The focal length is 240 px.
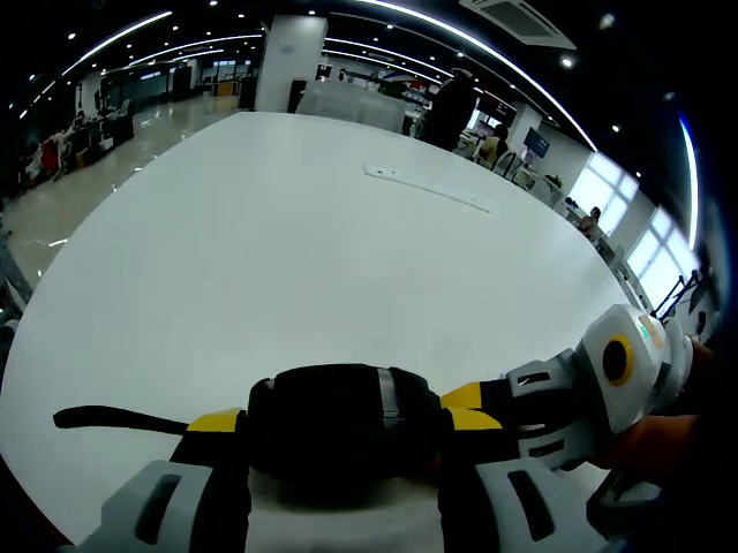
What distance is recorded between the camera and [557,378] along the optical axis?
11.3 centimetres

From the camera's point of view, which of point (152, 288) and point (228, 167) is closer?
point (152, 288)

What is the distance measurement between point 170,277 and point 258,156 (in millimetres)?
314

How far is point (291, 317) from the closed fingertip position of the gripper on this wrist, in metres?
0.10

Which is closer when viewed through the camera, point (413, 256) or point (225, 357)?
point (225, 357)

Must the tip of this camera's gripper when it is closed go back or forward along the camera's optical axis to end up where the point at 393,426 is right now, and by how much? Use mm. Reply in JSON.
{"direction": "back", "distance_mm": 44}

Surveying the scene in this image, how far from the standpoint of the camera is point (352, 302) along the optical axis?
0.688 feet

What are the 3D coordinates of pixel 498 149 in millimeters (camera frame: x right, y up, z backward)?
(1903, 1910, -2432)

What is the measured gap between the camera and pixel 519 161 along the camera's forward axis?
2445 mm

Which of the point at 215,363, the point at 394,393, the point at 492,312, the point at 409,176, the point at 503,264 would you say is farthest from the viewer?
the point at 409,176

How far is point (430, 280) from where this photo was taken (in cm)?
25.7

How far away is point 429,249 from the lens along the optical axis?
298 millimetres

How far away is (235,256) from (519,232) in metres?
0.58

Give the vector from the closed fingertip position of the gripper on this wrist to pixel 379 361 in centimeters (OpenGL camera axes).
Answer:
(1.5, 0.7, -6.3)

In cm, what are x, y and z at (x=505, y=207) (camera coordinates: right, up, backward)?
(42.6, 24.1, -57.1)

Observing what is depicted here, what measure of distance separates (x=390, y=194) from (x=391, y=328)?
26.3 cm

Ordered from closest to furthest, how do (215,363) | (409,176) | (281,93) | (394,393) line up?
(394,393)
(215,363)
(409,176)
(281,93)

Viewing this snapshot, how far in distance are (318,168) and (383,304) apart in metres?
0.29

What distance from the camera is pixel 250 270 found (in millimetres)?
204

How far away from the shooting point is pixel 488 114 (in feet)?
7.42

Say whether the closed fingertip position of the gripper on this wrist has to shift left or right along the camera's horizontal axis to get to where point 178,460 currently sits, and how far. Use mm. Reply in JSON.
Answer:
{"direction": "left", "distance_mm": 66}

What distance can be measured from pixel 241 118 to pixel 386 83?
519.7cm

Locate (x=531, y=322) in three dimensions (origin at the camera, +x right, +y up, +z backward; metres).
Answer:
(0.232, -0.039, -0.262)

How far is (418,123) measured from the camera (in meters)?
2.74

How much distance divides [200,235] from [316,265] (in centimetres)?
13.2

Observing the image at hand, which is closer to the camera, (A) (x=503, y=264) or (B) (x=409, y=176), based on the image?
(A) (x=503, y=264)

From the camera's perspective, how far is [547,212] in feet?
2.85
